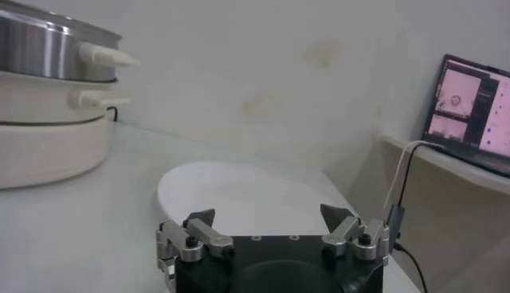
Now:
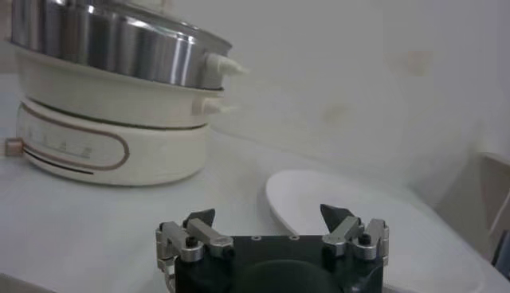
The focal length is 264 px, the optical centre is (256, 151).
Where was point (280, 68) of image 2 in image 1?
[197, 60]
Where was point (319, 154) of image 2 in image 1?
[241, 145]
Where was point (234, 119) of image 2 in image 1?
[153, 113]
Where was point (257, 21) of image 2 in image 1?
[170, 13]
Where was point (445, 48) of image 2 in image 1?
[347, 43]
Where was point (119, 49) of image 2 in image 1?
out of view
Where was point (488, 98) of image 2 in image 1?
[384, 88]
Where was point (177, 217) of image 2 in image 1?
[54, 216]
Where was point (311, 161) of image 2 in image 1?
[232, 152]
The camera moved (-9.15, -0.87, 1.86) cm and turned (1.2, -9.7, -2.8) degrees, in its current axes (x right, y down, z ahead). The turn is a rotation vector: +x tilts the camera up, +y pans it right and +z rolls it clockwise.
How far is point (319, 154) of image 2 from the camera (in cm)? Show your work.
Same point in image 1: (241, 145)
Lens distortion: small
With the camera's turn undone = (241, 145) rotated by (-1.2, 9.7, 2.8) degrees = (286, 151)
Parallax in x = 286 - 319 = -33 px
Pixels from centre = 286 - 256 = 30 px
Depth = (focal length · move right - pixels from centre · move ahead) / parallax = (264 · (-9.15) - 30 · 1.86) / (-33) = (-2415.6 - 55.8) / (-33) = -2471.4 / (-33) = 74.9 cm
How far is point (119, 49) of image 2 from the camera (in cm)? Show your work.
Same point in image 1: out of view, so can't triangulate
Depth by eye ≈ 28.8 cm
